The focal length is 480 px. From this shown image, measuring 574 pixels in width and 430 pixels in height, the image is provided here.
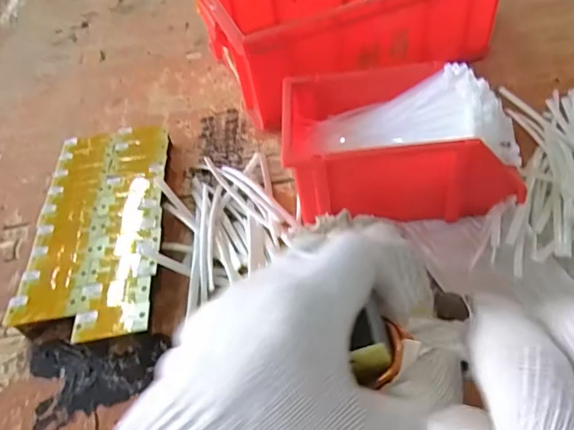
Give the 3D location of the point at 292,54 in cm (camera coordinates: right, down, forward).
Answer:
(0.7, -21.1, 63.3)

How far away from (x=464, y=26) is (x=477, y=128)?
309 mm

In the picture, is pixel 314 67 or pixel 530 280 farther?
pixel 314 67

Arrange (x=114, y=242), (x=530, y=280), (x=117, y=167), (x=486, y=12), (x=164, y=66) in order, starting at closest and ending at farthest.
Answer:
(x=530, y=280) → (x=114, y=242) → (x=117, y=167) → (x=486, y=12) → (x=164, y=66)

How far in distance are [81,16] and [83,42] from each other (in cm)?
12.9

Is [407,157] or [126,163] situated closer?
[407,157]

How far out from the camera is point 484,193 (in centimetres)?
49.7

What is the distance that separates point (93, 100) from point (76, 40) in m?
0.250

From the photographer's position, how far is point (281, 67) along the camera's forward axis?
0.637m

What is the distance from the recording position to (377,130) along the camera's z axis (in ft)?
1.808

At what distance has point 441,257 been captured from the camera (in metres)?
0.503

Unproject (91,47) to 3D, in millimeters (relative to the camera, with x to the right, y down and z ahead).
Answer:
(-376, -324, 950)

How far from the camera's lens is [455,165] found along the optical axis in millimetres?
472

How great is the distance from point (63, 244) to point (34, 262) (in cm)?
3.4

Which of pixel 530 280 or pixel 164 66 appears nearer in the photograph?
pixel 530 280

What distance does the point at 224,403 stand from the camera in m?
0.155

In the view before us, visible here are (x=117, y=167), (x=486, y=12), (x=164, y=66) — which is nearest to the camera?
(x=117, y=167)

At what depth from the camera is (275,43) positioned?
0.610 metres

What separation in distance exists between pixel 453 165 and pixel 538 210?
13.0 cm

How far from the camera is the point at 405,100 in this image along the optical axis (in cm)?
55.1

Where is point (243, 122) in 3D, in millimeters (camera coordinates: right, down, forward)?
(-63, -137, 717)

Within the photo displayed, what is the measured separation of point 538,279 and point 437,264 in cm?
9.6

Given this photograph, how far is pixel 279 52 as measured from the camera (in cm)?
62.2
